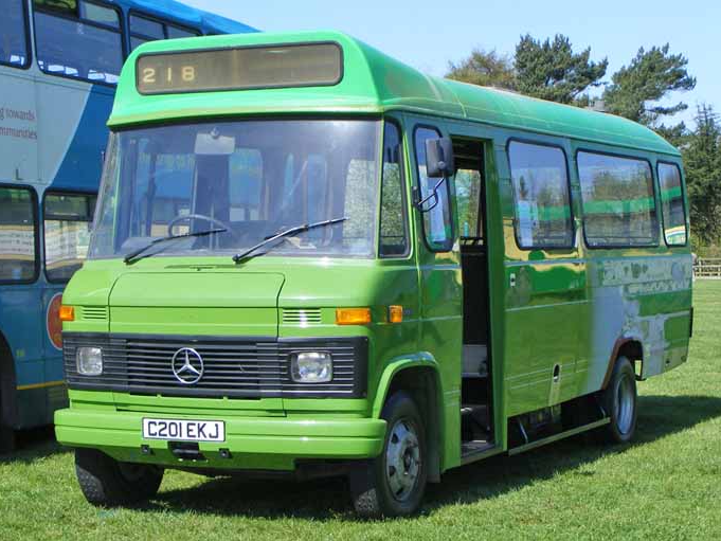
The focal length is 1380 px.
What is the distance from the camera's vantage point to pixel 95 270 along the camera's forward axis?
9098mm

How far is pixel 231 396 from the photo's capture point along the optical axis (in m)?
8.40

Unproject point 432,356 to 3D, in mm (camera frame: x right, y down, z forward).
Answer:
(479, 570, 9165)

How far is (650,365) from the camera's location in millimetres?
13795

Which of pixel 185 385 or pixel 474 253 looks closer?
pixel 185 385

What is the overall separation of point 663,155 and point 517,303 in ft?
15.8

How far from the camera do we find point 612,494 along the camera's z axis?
9839 mm

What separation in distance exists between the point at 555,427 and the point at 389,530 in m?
4.44

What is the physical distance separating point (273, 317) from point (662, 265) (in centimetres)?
698

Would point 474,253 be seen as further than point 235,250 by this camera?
Yes

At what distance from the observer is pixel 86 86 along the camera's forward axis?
1332cm

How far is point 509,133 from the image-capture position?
10955 mm

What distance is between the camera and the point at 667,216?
47.8 ft

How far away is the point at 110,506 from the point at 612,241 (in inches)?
224

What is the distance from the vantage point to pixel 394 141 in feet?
29.0

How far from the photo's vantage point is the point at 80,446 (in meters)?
8.88

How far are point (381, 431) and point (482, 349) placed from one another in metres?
2.60

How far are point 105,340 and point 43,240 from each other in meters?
4.12

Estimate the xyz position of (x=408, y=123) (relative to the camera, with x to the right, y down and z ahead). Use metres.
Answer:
(0.31, -0.97, 9.05)

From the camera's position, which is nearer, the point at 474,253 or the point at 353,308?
the point at 353,308

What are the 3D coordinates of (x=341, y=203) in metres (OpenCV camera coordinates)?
(-0.12, -0.42, 8.62)
